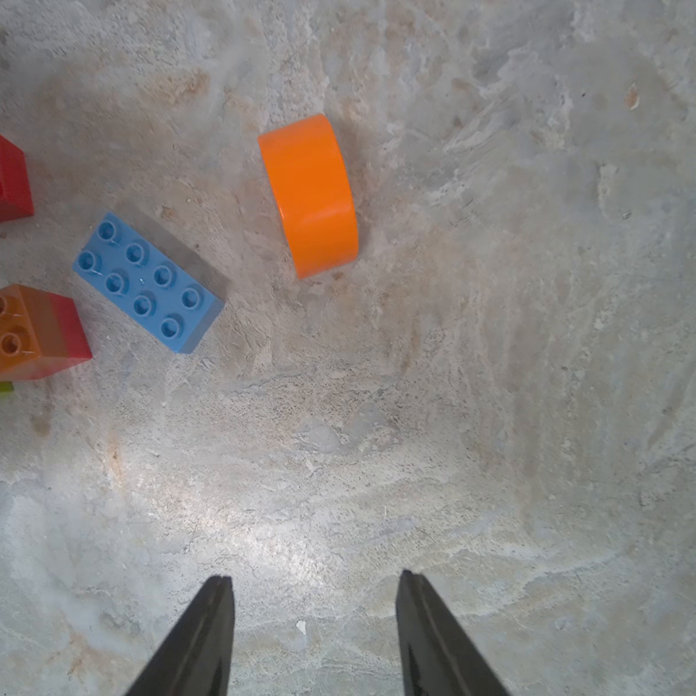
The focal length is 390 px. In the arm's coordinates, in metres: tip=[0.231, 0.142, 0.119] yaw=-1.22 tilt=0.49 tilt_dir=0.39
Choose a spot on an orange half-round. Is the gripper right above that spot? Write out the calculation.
Orange half-round: at (301, 155)
Going straight down, the gripper lands at: (319, 477)
Error right in the picture: about -0.009 m
Error up in the picture: about 0.136 m
Picture right, in the arm's axes = (cos(yaw), sin(yaw)) = (cos(-1.22), sin(-1.22)) = (0.344, -0.939)
Picture up, in the arm's axes = (-sin(yaw), cos(yaw)) = (0.939, 0.344)
Move = error right * picture right + error up * picture up = -0.009 * (0.344, -0.939) + 0.136 * (0.939, 0.344) = (0.125, 0.055) m
Goal = tip + move = (0.231, 0.142) + (0.125, 0.055) = (0.356, 0.197) m
Distance to move = sqrt(0.125^2 + 0.055^2) = 0.137 m
Lined up (within 0.02 m)? 0.137 >= 0.02, so no
